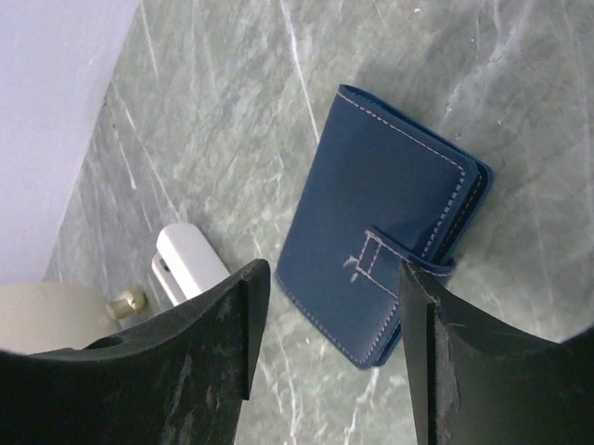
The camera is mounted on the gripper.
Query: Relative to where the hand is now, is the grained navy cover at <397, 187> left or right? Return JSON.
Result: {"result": "right"}
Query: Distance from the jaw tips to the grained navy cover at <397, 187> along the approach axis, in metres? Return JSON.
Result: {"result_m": 0.025}
